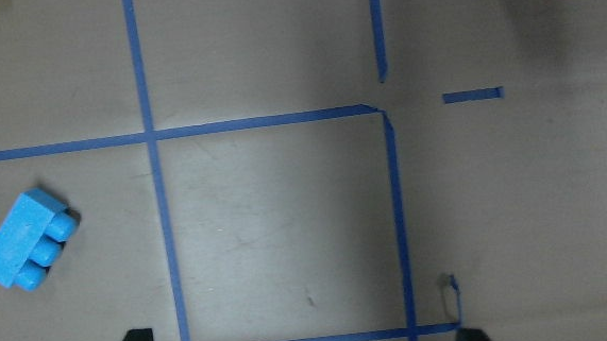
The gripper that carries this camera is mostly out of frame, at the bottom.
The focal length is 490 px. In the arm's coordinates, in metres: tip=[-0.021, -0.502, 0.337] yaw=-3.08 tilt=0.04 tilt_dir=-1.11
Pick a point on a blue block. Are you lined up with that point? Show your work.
Blue block: pixel (24, 248)
Spot straight below the gripper: (289, 189)
Error right in the picture ≈ -0.262 m
Error up in the picture ≈ -0.049 m
Picture right, in the arm's axes = (cos(yaw), sin(yaw)) = (cos(-3.08), sin(-3.08)) = (-0.998, -0.062)
Picture up, in the arm's axes = (-sin(yaw), cos(yaw)) = (0.062, -0.998)
Move = error right * picture right + error up * picture up = -0.262 * (-0.998, -0.062) + (-0.049) * (0.062, -0.998) = (0.258, 0.065) m
Goal = tip + move = (-0.021, -0.502) + (0.258, 0.065) = (0.237, -0.437) m
Distance to move = sqrt(0.258^2 + 0.065^2) = 0.266 m
Lined up (within 0.02 m)? 0.266 >= 0.02, so no
